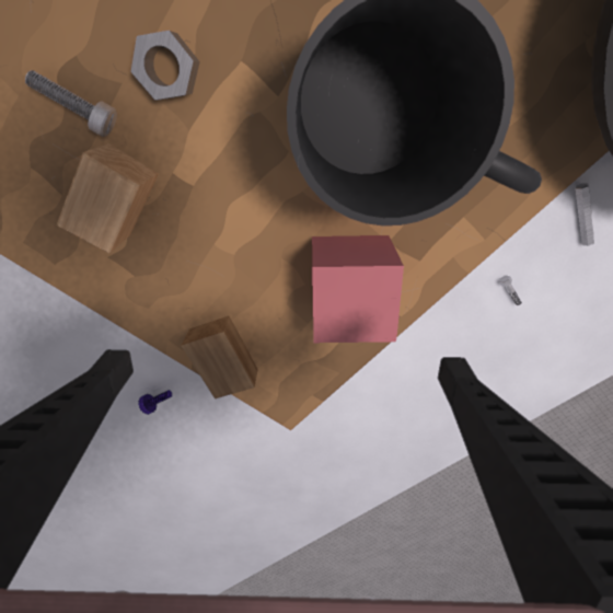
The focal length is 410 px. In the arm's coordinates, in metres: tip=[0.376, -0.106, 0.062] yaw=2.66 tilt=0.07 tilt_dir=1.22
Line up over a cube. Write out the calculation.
Cube: pixel (356, 289)
Where the gripper would land: (295, 245)
Offset right in the picture: about 0.033 m
Offset up in the picture: about -0.007 m
Picture right, in the arm's axes = (cos(yaw), sin(yaw)) = (cos(2.66), sin(2.66)) = (-0.886, 0.463)
Picture up, in the arm's axes = (-sin(yaw), cos(yaw)) = (-0.463, -0.886)
Move = offset right * picture right + offset up * picture up = 0.033 * (-0.886, 0.463) + (-0.007) * (-0.463, -0.886) = (-0.026, 0.021) m
Target = tip + move = (0.376, -0.106) + (-0.026, 0.021) = (0.350, -0.085) m
Distance to move = sqrt((-0.026)^2 + 0.021^2) = 0.033 m
Lined up before moving (within 0.02 m)? 0.033 >= 0.02, so no
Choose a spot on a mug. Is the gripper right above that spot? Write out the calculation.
Mug: pixel (403, 108)
Where the gripper would land: (295, 245)
Offset right in the picture: about 0.054 m
Offset up in the picture: about 0.073 m
Picture right, in the arm's axes = (cos(yaw), sin(yaw)) = (cos(2.66), sin(2.66)) = (-0.886, 0.463)
Picture up, in the arm's axes = (-sin(yaw), cos(yaw)) = (-0.463, -0.886)
Move = offset right * picture right + offset up * picture up = 0.054 * (-0.886, 0.463) + 0.073 * (-0.463, -0.886) = (-0.082, -0.040) m
Target = tip + move = (0.376, -0.106) + (-0.082, -0.040) = (0.294, -0.146) m
Distance to move = sqrt((-0.082)^2 + (-0.040)^2) = 0.091 m
Lined up (within 0.02 m)? 0.091 >= 0.02, so no
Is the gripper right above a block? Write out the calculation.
Block: pixel (220, 357)
Where the gripper would land: (295, 245)
Offset right in the picture: about -0.047 m
Offset up in the picture: about -0.068 m
Picture right, in the arm's axes = (cos(yaw), sin(yaw)) = (cos(2.66), sin(2.66)) = (-0.886, 0.463)
Picture up, in the arm's axes = (-sin(yaw), cos(yaw)) = (-0.463, -0.886)
Move = offset right * picture right + offset up * picture up = -0.047 * (-0.886, 0.463) + (-0.068) * (-0.463, -0.886) = (0.073, 0.038) m
Target = tip + move = (0.376, -0.106) + (0.073, 0.038) = (0.449, -0.068) m
Distance to move = sqrt(0.073^2 + 0.038^2) = 0.082 m
Lined up (within 0.02 m)? 0.082 >= 0.02, so no
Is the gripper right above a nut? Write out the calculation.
Nut: pixel (147, 66)
Where the gripper would land: (295, 245)
Offset right in the picture: about -0.068 m
Offset up in the picture: about 0.091 m
Picture right, in the arm's axes = (cos(yaw), sin(yaw)) = (cos(2.66), sin(2.66)) = (-0.886, 0.463)
Picture up, in the arm's axes = (-sin(yaw), cos(yaw)) = (-0.463, -0.886)
Move = offset right * picture right + offset up * picture up = -0.068 * (-0.886, 0.463) + 0.091 * (-0.463, -0.886) = (0.018, -0.112) m
Target = tip + move = (0.376, -0.106) + (0.018, -0.112) = (0.394, -0.218) m
Distance to move = sqrt(0.018^2 + (-0.112)^2) = 0.113 m
Lined up (within 0.02 m)? 0.113 >= 0.02, so no
